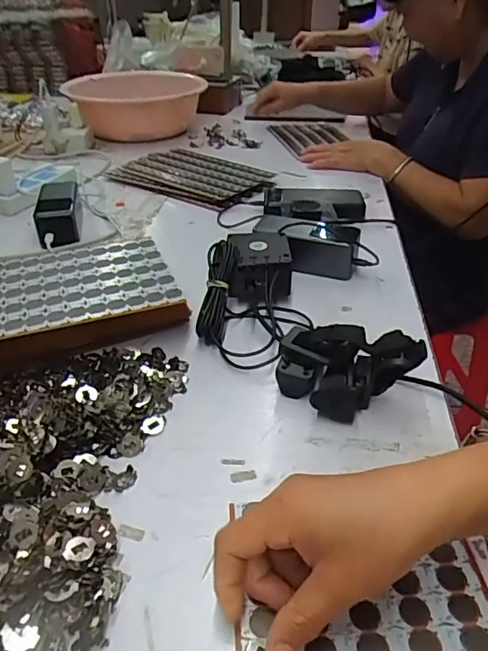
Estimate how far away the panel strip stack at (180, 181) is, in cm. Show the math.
Edge pixels: (108, 173), (274, 178)
Real size ≈ 31.1 cm
Size in pixels = √((274 − 108)² + (178 − 173)²) = 166 px
Focal length ≈ 500 px
Depth = focal length × real size / size in pixels = 500 × 31.1 / 166 = 93.7 cm
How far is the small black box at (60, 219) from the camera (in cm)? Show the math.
Edge pixels: (57, 181), (57, 247)
Real size ≈ 9.7 cm
Size in pixels = 247 − 181 = 66 px
Depth = focal length × real size / size in pixels = 500 × 9.7 / 66 = 73.5 cm
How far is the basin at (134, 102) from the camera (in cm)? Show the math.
Edge pixels: (59, 88), (206, 88)
Real size ≈ 36.3 cm
Size in pixels = 206 − 59 = 147 px
Depth = focal length × real size / size in pixels = 500 × 36.3 / 147 = 123.5 cm
